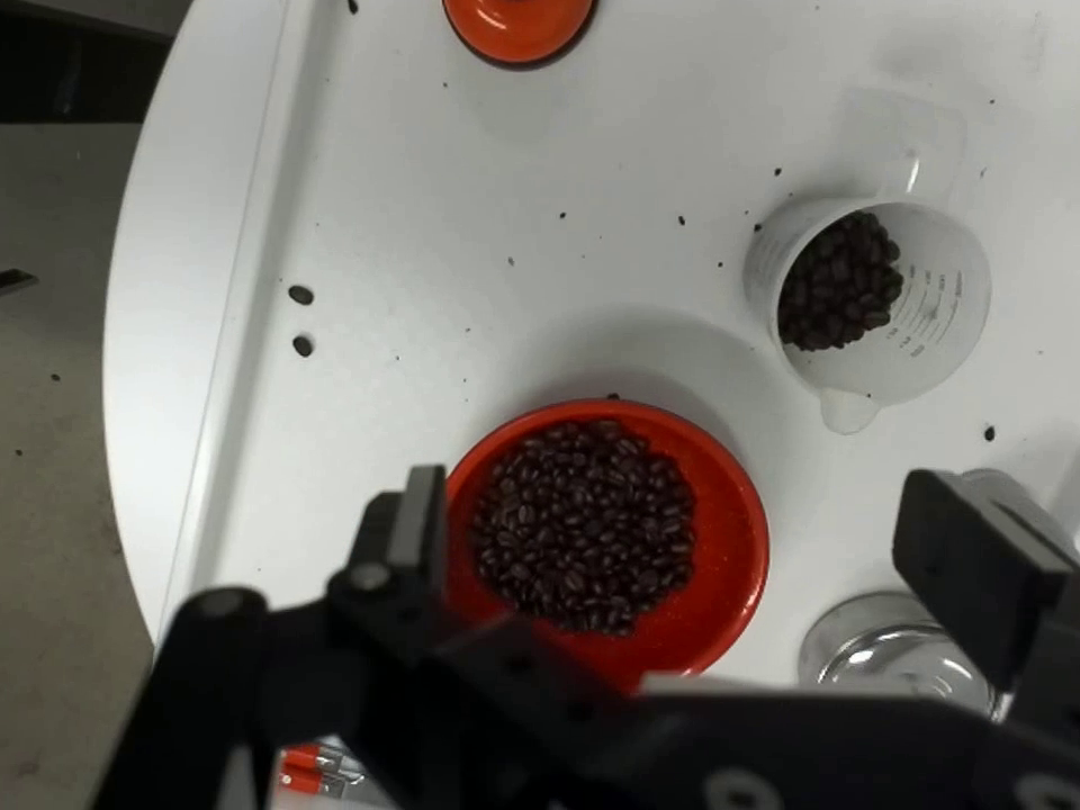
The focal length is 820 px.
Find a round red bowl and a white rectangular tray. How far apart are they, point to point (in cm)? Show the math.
Round red bowl: at (732, 539), depth ≈ 42.1 cm
White rectangular tray: at (423, 203), depth ≈ 40.1 cm
Difference across the image ≈ 22.8 cm
Depth difference = 42.1 - 40.1 = 2.0 cm
Straight-line distance = √(difference across the image² + depth difference²) = √(22.8² + 2.0²) = 22.9 cm
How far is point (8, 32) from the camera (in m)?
0.59
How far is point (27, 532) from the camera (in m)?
1.35
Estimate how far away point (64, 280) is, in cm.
121.0
